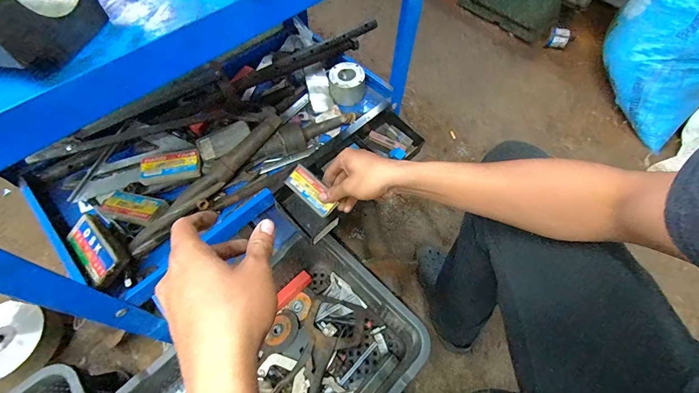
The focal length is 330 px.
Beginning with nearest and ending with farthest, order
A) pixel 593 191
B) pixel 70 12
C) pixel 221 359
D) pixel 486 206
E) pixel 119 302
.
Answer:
1. pixel 221 359
2. pixel 70 12
3. pixel 593 191
4. pixel 486 206
5. pixel 119 302

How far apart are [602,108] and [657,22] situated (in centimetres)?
27.9

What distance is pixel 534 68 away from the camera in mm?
1266

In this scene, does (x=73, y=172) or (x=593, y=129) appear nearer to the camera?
(x=73, y=172)

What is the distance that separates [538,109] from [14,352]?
5.248 ft

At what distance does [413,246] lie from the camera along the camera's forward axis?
953mm

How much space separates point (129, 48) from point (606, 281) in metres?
0.552

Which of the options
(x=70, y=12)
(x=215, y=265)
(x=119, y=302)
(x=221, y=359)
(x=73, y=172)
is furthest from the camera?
(x=73, y=172)

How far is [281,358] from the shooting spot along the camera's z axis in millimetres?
737

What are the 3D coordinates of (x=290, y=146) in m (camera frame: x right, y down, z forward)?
(-0.109, -0.093, 0.615)

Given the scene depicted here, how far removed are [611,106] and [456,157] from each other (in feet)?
1.991

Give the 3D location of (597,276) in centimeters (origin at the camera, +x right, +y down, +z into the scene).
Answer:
(30.1, 9.7, 40.1)

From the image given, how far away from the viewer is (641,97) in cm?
107.8

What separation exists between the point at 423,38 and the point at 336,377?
4.148 feet

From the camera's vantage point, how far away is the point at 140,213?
0.549 meters

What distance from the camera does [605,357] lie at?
36.4cm

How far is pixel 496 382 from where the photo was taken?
2.504ft

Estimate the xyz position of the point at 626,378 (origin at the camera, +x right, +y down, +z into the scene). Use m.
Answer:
(0.289, 0.190, 0.346)

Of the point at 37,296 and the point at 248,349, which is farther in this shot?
the point at 37,296

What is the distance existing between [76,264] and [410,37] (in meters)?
0.658

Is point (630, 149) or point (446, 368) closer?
point (446, 368)

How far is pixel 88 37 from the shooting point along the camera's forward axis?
27.7 centimetres

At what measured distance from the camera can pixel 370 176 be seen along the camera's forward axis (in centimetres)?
43.4
